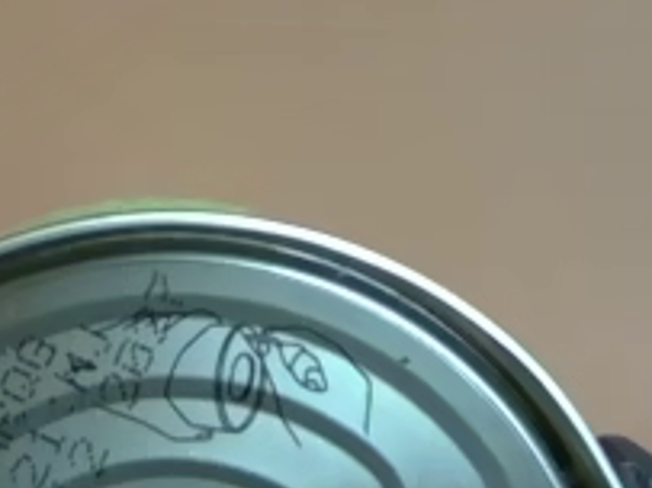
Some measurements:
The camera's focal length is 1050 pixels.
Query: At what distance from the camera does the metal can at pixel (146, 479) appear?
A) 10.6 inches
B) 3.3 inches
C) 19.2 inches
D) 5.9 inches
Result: B)
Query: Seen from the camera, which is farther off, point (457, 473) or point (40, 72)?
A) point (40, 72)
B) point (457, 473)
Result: A)
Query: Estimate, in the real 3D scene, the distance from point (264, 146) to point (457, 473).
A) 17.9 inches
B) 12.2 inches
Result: A)
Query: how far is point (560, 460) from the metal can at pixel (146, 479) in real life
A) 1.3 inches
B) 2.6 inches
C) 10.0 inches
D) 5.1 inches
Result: A)
